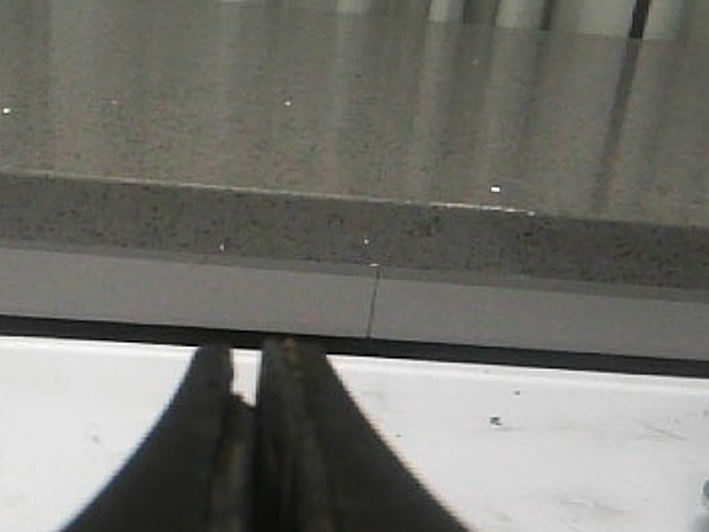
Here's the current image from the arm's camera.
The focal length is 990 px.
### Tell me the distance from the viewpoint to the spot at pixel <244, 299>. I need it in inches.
Roughly 21.6 in

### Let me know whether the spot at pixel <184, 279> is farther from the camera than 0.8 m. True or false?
False

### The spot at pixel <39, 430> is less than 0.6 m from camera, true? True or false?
True

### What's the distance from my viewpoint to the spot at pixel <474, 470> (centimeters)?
Roughly 48.0 cm

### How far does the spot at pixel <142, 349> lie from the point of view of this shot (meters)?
Roughly 0.537 m

